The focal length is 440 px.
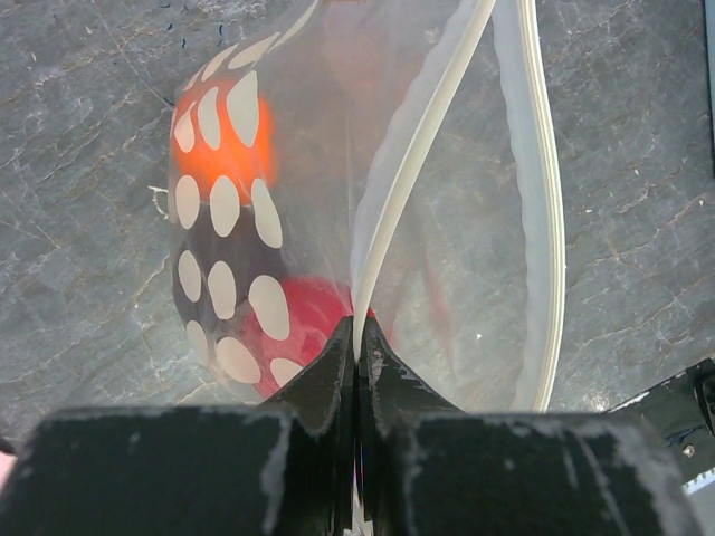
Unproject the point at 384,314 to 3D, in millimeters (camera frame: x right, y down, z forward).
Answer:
(17, 38, 356)

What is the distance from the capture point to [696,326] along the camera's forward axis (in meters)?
0.422

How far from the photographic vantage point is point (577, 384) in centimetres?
40.0

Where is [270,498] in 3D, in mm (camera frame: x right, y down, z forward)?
(-7, 16, 31)

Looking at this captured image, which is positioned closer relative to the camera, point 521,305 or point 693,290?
point 521,305

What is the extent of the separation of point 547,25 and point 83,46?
13.89 inches

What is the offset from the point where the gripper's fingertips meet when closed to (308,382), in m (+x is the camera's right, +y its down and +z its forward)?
(-0.009, 0.005, -0.059)

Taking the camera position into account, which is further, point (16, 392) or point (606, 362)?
point (606, 362)

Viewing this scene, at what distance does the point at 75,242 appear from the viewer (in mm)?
304

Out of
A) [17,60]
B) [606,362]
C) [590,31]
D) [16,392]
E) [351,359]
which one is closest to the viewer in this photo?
[351,359]

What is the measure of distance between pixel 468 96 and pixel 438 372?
0.229 m

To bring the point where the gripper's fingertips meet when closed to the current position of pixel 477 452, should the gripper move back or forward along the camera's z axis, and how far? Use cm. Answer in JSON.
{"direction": "back", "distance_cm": 11.8}

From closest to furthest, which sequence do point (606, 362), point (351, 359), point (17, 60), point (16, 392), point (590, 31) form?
point (351, 359) → point (17, 60) → point (16, 392) → point (590, 31) → point (606, 362)

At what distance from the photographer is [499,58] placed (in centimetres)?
35.1

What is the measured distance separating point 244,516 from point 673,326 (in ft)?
1.626

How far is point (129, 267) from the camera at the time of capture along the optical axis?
1.025 feet

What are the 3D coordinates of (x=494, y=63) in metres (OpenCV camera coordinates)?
(0.106, -0.166, 0.352)

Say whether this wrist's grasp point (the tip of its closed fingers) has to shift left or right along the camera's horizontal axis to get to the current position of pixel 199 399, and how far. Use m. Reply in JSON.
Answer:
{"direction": "left", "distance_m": 0.124}

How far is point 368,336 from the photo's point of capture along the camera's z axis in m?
0.122

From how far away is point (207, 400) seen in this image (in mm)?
333

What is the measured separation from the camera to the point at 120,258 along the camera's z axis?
310 mm

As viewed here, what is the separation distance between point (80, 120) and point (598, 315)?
1.463 ft

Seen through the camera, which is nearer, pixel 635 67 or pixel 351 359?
pixel 351 359

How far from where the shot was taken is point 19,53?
285 mm

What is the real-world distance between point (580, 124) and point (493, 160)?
8.8cm

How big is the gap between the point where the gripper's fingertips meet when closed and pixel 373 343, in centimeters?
3.3

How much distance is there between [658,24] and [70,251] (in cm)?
51.3
